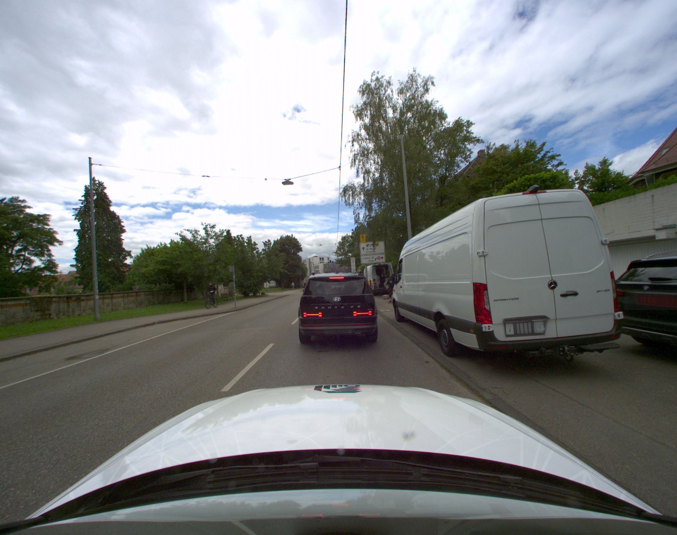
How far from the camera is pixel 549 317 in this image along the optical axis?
389 cm

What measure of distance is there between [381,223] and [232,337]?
15.2 m

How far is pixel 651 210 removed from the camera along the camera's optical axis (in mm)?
8395

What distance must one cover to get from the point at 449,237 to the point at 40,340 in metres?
13.2

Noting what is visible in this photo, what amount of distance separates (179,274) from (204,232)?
18.5 feet

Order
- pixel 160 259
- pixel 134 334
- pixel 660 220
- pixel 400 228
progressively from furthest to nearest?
pixel 160 259 > pixel 400 228 > pixel 134 334 > pixel 660 220

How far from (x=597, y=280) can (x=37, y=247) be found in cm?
5523

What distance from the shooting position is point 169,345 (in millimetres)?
7626

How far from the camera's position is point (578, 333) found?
12.9 ft

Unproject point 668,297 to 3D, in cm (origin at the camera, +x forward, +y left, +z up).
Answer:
(390, -449, -41)

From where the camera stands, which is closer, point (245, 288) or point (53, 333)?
point (53, 333)

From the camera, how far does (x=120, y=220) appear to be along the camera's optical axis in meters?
47.1

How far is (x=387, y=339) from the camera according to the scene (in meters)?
6.97

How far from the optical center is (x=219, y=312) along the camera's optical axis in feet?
55.4

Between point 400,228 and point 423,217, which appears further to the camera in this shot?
point 400,228

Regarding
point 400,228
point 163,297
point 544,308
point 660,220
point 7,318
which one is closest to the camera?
point 544,308

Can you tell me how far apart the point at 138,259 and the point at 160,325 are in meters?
21.1

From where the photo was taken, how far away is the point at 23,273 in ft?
127

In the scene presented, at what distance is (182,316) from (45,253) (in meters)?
40.0

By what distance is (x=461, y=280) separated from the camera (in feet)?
14.7

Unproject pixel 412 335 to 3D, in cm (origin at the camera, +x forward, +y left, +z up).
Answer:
(731, -194, -175)

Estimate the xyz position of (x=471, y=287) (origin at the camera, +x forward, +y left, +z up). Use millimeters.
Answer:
(4144, -1948, -289)

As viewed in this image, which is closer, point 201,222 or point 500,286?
point 500,286
